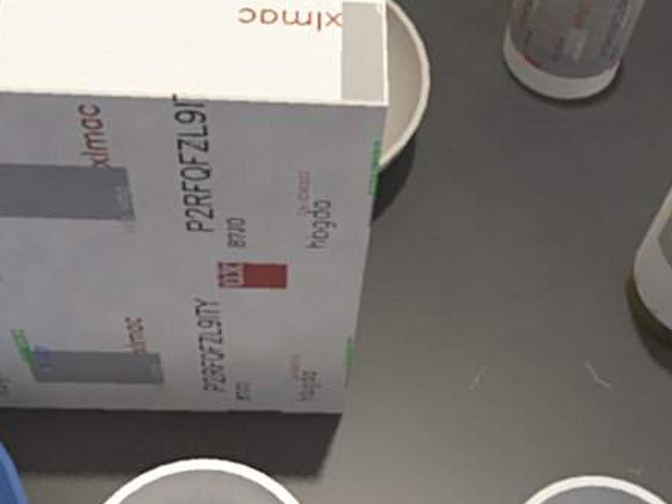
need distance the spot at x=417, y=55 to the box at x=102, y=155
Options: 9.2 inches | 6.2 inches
9.2 inches
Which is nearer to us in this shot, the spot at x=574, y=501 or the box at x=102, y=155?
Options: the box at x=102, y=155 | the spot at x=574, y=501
the box at x=102, y=155
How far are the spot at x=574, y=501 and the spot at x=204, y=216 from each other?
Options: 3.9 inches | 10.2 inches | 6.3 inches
6.3 inches
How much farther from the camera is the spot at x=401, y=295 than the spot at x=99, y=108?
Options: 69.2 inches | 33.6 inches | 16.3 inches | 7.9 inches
7.9 inches
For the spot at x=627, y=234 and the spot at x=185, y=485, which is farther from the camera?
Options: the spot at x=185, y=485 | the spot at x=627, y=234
the spot at x=627, y=234
